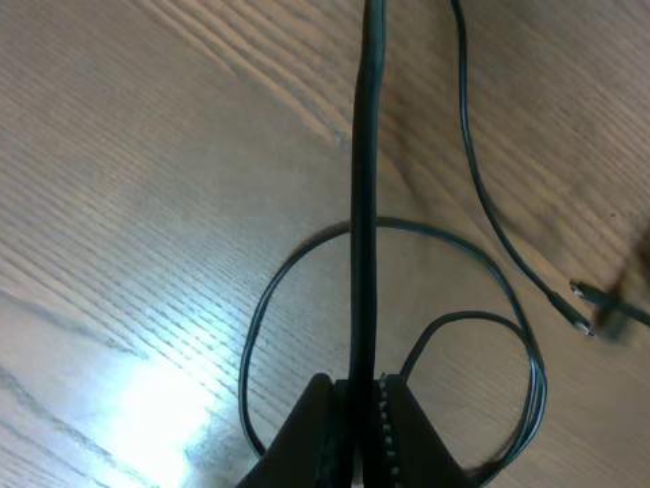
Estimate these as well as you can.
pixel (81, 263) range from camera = 11.2 inches.
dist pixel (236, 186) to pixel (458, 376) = 7.8 inches.
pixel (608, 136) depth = 11.5 inches.
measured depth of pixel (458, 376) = 11.8 inches.
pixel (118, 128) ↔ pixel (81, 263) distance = 3.4 inches.
